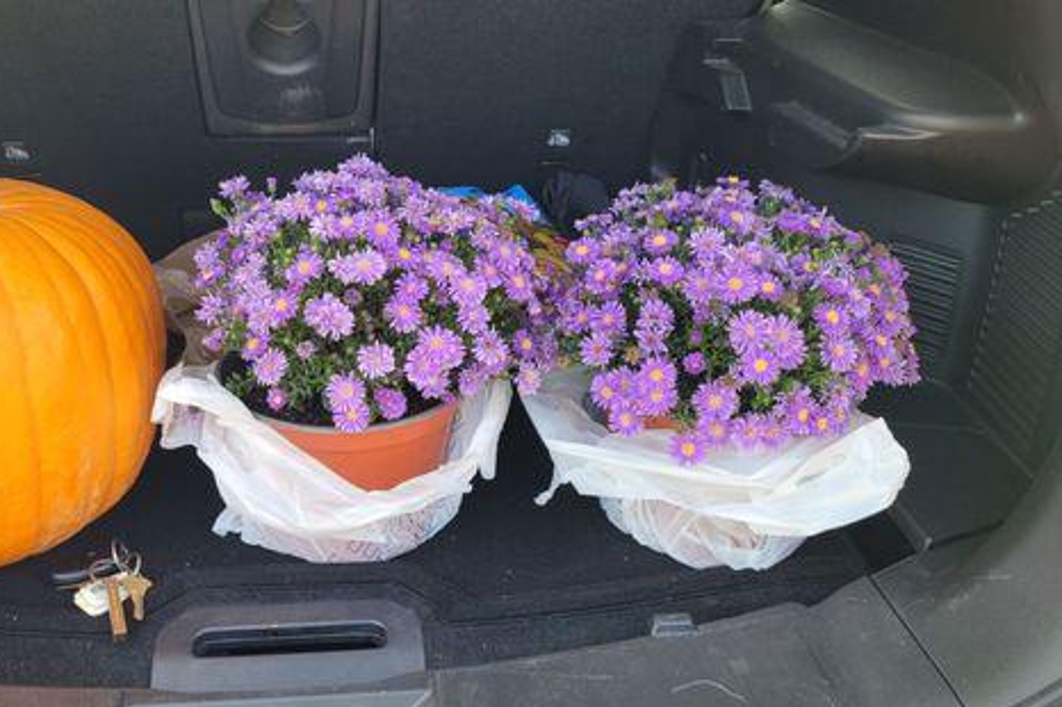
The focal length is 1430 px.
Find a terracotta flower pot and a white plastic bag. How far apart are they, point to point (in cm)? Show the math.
Terracotta flower pot: pixel (377, 448), depth: about 116.9 cm
White plastic bag: pixel (719, 484), depth: about 116.7 cm
Difference across the image: about 28.1 cm
Depth difference = 116.9 - 116.7 = 0.2 cm
Straight-line distance = sqrt(difference across the image^2 + depth difference^2) = sqrt(28.1^2 + 0.2^2) = 28.1 cm
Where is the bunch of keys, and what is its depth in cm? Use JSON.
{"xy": [110, 587], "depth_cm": 117.9}
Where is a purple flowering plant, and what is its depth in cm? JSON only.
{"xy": [368, 297], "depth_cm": 114.7}
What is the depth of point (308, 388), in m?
1.14
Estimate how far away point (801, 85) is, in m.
1.34
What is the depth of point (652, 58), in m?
1.46
